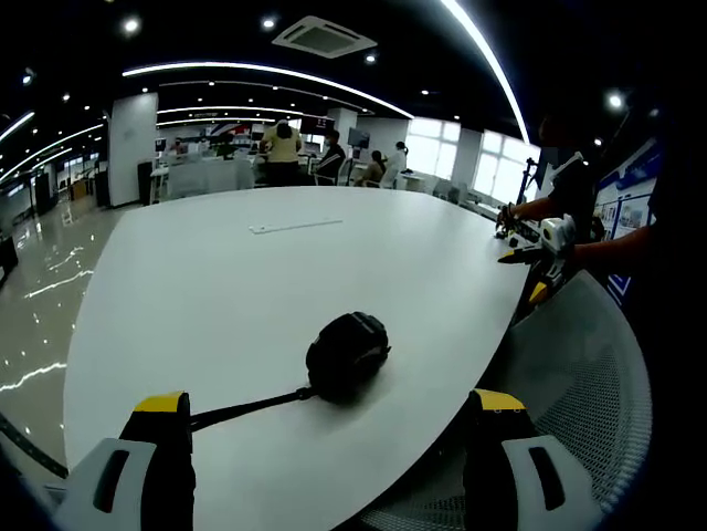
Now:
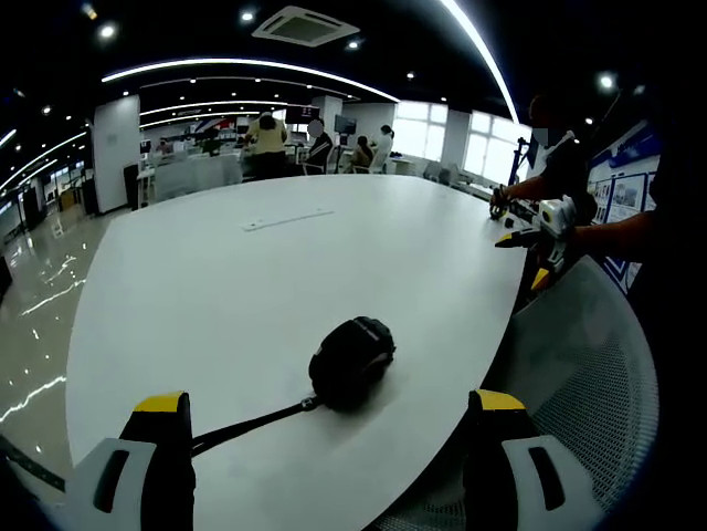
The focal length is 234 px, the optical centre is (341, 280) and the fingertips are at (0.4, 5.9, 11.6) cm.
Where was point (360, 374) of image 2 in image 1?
[354, 365]
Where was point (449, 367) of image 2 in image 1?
[444, 369]
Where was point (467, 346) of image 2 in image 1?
[464, 351]
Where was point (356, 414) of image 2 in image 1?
[350, 406]
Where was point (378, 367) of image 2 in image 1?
[373, 361]
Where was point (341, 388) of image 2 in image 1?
[336, 380]
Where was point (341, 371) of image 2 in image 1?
[336, 361]
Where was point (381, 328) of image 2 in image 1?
[376, 323]
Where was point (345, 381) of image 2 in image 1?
[339, 371]
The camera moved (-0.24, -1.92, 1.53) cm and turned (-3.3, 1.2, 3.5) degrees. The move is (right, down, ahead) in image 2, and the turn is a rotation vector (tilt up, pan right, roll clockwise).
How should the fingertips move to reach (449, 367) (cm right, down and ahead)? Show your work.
Match in image 1: (444, 369)
Lens distortion: large, but it mostly cancels out here
Corrected for the turn = (444, 369) rotated by (3.3, -1.2, -3.5) degrees = (441, 347)
Disparity in y = 347 − 367 = -20 px
Pixels from centre = 347 − 280 = 67 px
Depth = (focal length × move down − pixels from centre × move ahead) ÷ disparity = (234 × (-1.92) − 67 × 1.53) ÷ (-20) = (-449.28 − 102.51) ÷ (-20) = -551.79 ÷ (-20) = 27.6 cm
Right of the camera ≈ 14.5 cm
Down from the camera ≈ 11.7 cm
From the fingertips = (right, down, depth) − fingertips = (14.5, 11.7, 27.6) − (0.4, 5.9, 11.6) = (14.1, 5.8, 16.0) cm
Between the fingers? no
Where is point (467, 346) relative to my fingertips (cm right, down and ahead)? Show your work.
Match in image 1: (464, 351)
Lens distortion: too large to triangulate
Depth by eye ≈ 30.0 cm
Right of the camera ≈ 18.7 cm
Down from the camera ≈ 9.8 cm
From the fingertips = (right, down, depth) − fingertips = (18.7, 9.8, 30.0) − (0.4, 5.9, 11.6) = (18.3, 3.9, 18.4) cm
Between the fingers? no
